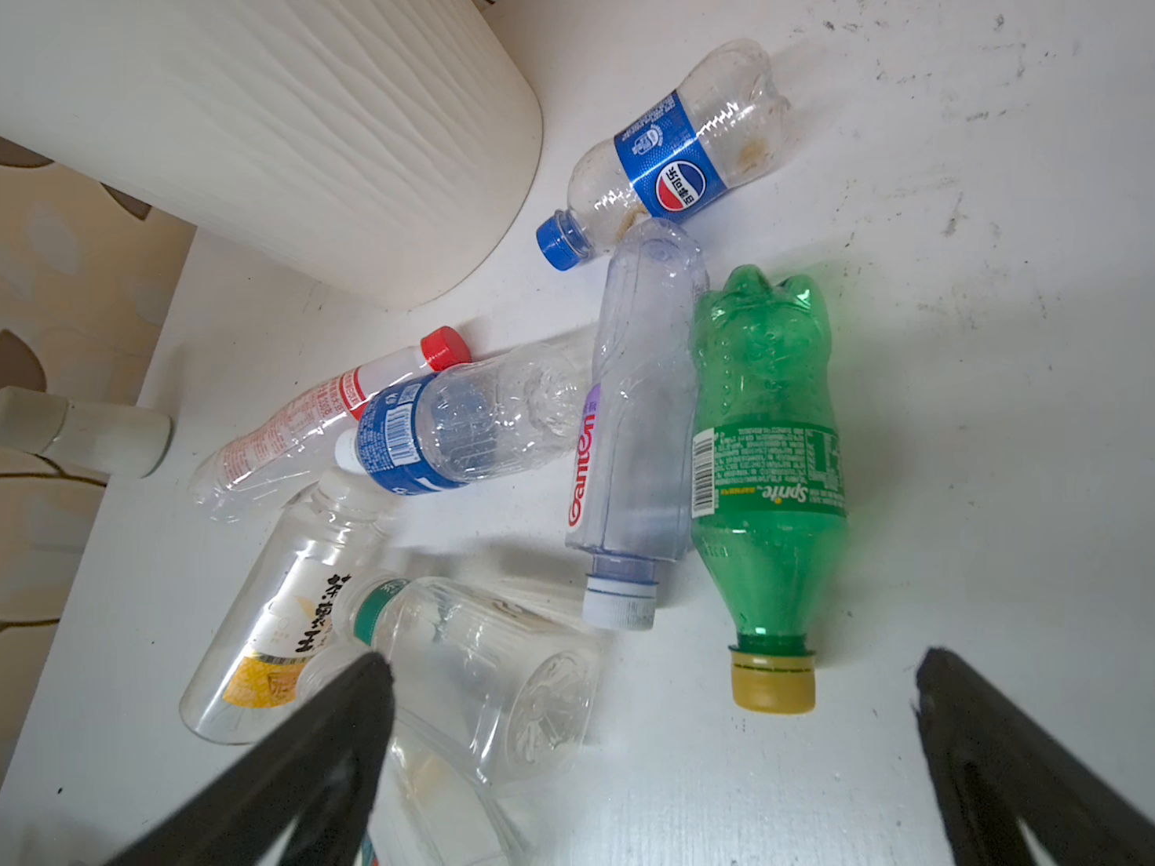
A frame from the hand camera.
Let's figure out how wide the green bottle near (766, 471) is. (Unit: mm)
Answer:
55mm
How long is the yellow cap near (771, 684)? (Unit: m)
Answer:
0.028m
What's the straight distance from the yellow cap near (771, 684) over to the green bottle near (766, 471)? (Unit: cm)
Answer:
6.8cm
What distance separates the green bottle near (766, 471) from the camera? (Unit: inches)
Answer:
7.5in
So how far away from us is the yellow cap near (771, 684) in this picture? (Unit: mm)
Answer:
183mm
